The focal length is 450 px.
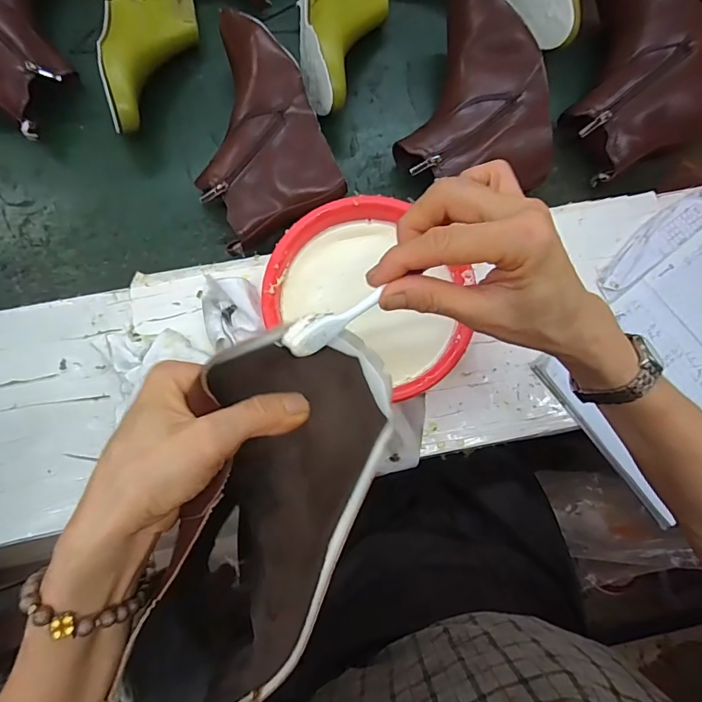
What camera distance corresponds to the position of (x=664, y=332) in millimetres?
481

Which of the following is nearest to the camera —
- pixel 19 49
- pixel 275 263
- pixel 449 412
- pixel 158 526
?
pixel 158 526

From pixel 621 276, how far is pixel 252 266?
0.400 m

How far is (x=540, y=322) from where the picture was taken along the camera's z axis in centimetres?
25.3

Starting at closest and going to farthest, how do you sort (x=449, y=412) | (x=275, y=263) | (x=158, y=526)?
(x=158, y=526)
(x=275, y=263)
(x=449, y=412)

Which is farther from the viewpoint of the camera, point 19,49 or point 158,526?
point 19,49

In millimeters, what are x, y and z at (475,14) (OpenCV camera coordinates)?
(140, -380, 506)

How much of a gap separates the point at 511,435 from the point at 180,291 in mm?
377

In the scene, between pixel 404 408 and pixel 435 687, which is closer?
pixel 435 687

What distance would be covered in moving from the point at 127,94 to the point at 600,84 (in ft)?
1.795

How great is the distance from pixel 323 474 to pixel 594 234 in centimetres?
43.6

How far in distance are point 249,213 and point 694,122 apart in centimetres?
50.7

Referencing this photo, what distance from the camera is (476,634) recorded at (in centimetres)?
28.3

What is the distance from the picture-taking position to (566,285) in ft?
0.803

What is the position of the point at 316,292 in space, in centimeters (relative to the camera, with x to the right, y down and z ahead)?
(-3.3, -5.7, 43.1)

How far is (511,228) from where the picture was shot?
23.3 centimetres

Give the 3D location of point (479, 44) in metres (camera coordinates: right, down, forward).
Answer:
(0.145, -0.347, 0.507)

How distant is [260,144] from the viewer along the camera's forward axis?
0.496 metres

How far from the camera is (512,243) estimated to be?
0.767ft

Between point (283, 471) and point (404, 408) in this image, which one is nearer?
point (283, 471)

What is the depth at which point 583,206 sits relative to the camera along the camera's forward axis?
51.0 centimetres

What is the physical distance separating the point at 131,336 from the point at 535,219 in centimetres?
38.6

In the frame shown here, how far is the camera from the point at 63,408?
17.80 inches
